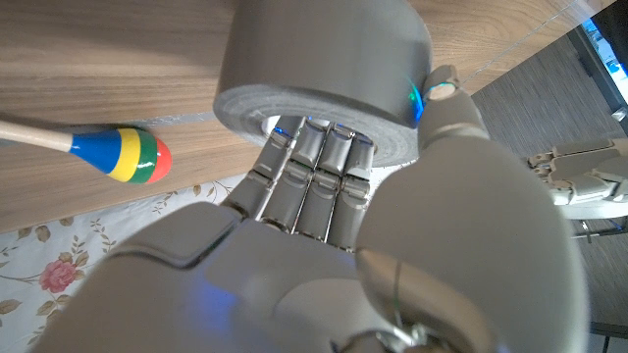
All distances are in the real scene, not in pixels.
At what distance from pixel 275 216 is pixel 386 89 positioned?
69 millimetres

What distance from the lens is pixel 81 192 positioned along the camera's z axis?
1.089 ft

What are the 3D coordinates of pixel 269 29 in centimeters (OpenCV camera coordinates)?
(-2.0, -5.8, 8.9)

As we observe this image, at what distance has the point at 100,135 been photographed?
0.216 meters

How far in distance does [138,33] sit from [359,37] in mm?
179

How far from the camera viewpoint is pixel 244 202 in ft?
0.333

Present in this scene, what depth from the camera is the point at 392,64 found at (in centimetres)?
8.7

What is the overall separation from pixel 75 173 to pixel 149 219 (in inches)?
7.66

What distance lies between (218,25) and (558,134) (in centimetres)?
212.3

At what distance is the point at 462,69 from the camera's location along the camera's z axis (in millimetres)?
509

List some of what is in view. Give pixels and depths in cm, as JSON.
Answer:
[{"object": "striped maraca", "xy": [123, 155], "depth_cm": 22.3}]

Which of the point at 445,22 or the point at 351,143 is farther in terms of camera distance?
the point at 445,22

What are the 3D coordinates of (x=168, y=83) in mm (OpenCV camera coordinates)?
(-147, -91, 215)

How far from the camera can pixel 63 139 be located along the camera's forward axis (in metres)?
0.196

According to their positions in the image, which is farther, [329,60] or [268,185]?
[268,185]

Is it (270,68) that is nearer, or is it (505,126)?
(270,68)

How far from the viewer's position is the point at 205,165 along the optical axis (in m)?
0.420

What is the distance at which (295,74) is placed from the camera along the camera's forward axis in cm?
8.3
